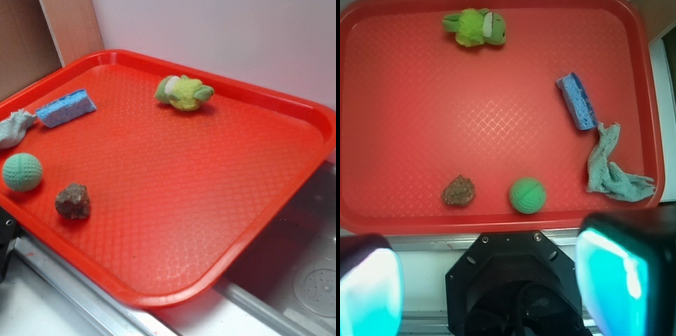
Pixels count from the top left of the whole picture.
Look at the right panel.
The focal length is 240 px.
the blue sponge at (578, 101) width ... 2.5 cm.
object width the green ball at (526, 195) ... 3.9 cm.
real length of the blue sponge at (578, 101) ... 6.8 cm.
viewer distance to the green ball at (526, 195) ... 26.5 cm.
